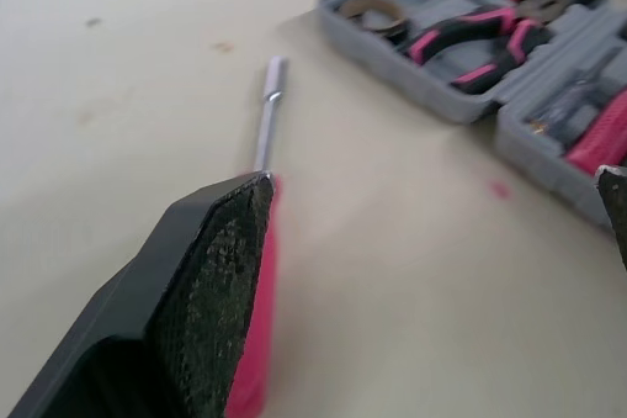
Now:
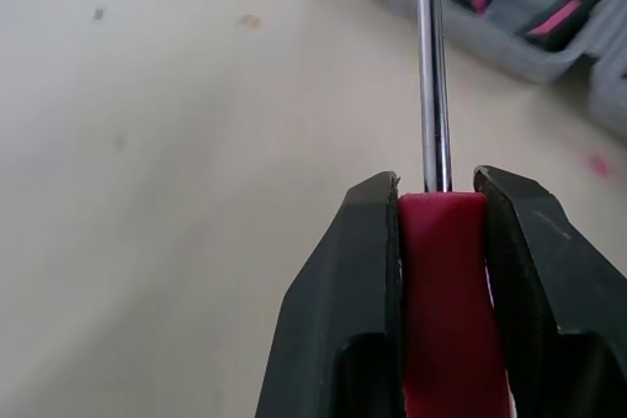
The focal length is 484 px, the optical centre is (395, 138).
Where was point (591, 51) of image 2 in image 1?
[500, 98]
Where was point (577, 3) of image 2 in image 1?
[493, 66]
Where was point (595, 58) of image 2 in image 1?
[502, 104]
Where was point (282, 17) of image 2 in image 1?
[251, 48]
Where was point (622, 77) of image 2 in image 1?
[523, 120]
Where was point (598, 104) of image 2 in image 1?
[501, 136]
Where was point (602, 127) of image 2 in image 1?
[506, 163]
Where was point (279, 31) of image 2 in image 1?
[246, 57]
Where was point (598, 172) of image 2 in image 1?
[498, 194]
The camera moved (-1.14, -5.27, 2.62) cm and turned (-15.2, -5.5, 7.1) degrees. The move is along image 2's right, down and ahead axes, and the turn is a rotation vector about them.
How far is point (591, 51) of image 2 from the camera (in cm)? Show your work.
Same point in image 1: (500, 98)
Lens distortion: small
With the camera's turn undone = (500, 98) rotated by (15.2, 5.5, -7.1) degrees = (544, -58)
Shift in y = -58 - 51 = -109 px
Pixels from centre = -58 - 138 = -196 px
Depth = (focal length * move down - pixels from centre * move ahead) / shift = (484 * (-5.27) - (-196) * 2.62) / (-109) = (-2550.68 - (-513.52)) / (-109) = -2037.16 / (-109) = 18.7 cm
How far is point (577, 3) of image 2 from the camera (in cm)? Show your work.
Same point in image 1: (493, 66)
Lens distortion: small
With the camera's turn undone = (493, 66) rotated by (15.2, 5.5, -7.1) degrees = (534, -94)
Shift in y = -94 - 3 = -97 px
Pixels from centre = -94 - 138 = -232 px
Depth = (focal length * move down - pixels from centre * move ahead) / shift = (484 * (-5.27) - (-232) * 2.62) / (-97) = (-2550.68 - (-607.84)) / (-97) = -1942.84 / (-97) = 20.0 cm
